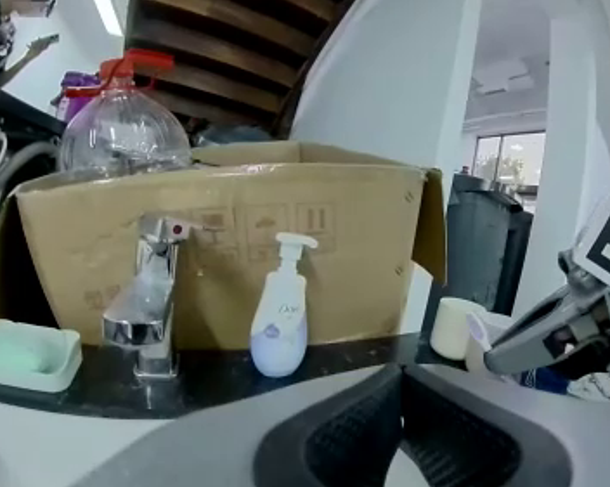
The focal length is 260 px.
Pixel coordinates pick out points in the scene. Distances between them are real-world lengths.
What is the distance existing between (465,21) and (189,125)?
76.77 inches

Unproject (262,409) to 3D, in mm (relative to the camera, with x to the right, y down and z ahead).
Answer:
(-16, 52, 78)

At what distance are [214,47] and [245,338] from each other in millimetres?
1927

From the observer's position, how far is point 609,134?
1.58m

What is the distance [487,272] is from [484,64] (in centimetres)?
312.3

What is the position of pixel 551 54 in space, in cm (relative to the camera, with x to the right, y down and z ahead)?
(138.3, -121.1, 89.0)

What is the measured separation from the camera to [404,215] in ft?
1.20

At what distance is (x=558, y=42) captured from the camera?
0.84 m

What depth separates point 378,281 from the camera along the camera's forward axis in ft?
1.31

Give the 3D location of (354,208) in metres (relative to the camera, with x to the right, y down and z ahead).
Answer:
(0.064, -0.046, 0.343)

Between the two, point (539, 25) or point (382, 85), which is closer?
point (382, 85)

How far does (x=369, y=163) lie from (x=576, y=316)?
44.5 cm

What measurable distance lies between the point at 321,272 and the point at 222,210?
14.9 cm

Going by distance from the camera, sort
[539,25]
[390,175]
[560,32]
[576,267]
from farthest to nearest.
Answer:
1. [539,25]
2. [560,32]
3. [390,175]
4. [576,267]

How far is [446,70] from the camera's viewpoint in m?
0.68

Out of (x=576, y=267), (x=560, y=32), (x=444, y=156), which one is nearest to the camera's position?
(x=576, y=267)

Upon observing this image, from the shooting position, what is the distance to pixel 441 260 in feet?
1.45

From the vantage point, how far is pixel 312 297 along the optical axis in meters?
0.37

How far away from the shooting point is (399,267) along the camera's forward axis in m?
0.40

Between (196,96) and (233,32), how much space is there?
1.893ft

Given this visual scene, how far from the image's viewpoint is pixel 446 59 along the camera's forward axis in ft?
2.26

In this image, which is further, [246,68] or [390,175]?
[246,68]
